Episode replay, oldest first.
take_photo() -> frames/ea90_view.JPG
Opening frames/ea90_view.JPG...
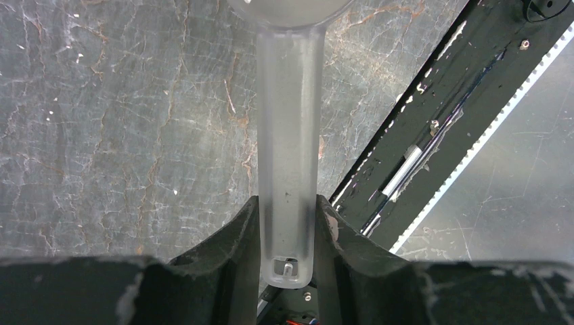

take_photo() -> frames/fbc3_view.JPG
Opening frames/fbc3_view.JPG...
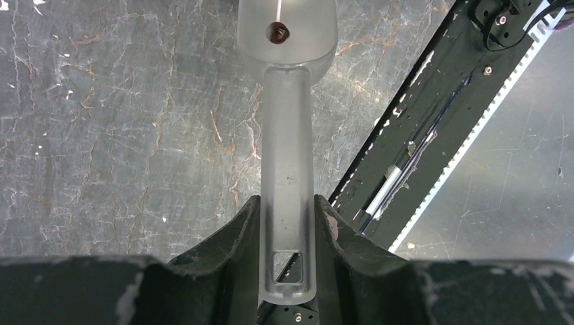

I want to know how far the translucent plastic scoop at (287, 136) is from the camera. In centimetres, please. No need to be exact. Approximately 14 cm.
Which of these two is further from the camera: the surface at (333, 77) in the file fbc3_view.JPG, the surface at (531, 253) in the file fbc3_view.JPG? The surface at (531, 253) in the file fbc3_view.JPG.
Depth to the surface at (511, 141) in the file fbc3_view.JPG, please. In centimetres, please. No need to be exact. Approximately 40 cm.
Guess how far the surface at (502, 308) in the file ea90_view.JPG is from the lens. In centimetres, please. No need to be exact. Approximately 3 cm.
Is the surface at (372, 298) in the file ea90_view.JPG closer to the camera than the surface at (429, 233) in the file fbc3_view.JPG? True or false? True.
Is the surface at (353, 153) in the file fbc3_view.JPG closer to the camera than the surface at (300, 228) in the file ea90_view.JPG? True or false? False.
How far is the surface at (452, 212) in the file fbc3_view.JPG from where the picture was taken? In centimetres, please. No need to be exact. Approximately 41 cm.
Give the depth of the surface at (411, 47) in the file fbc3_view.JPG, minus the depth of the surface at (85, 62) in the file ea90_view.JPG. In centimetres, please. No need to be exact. 7 cm.
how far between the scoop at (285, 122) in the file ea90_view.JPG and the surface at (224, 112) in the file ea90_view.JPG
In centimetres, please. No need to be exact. Approximately 20 cm.
